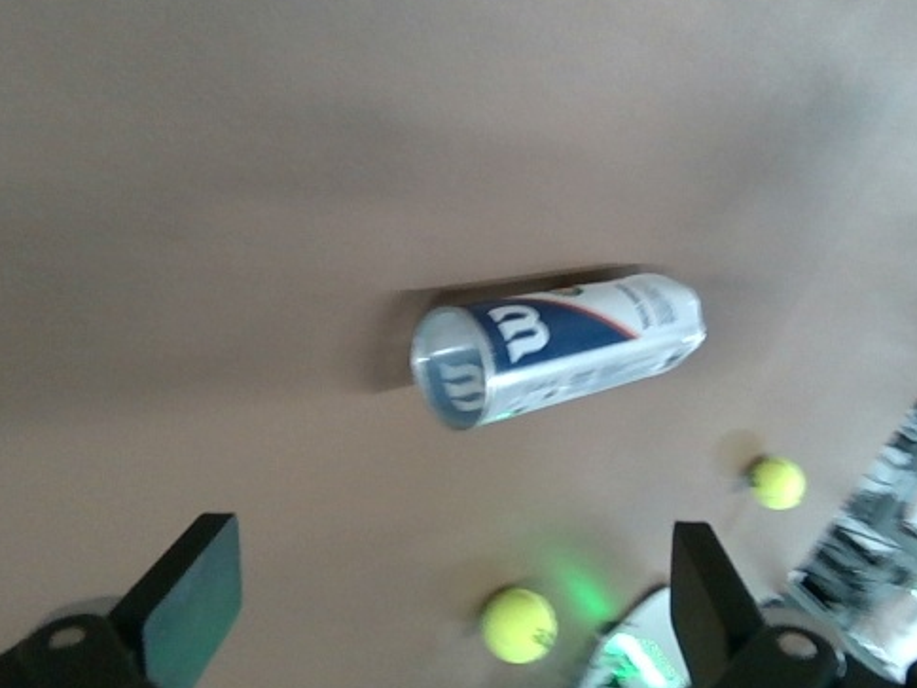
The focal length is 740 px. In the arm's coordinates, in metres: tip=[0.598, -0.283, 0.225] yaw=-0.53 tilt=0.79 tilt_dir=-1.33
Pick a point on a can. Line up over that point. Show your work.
Can: pixel (503, 359)
Where the gripper would land: (168, 179)
Gap right in the picture: about 0.137 m
Gap up in the picture: about -0.139 m
Picture right, in the arm's axes = (cos(yaw), sin(yaw)) = (cos(-0.53), sin(-0.53)) = (0.863, -0.506)
Picture up, in the arm's axes = (-sin(yaw), cos(yaw)) = (0.506, 0.863)
Move = gap right * picture right + gap up * picture up = 0.137 * (0.863, -0.506) + (-0.139) * (0.506, 0.863) = (0.048, -0.189) m
Target = tip + move = (0.598, -0.283) + (0.048, -0.189) = (0.646, -0.472) m
Distance to move = sqrt(0.048^2 + (-0.189)^2) = 0.195 m
Lined up to begin with (within 0.02 m)? 0.195 >= 0.02, so no
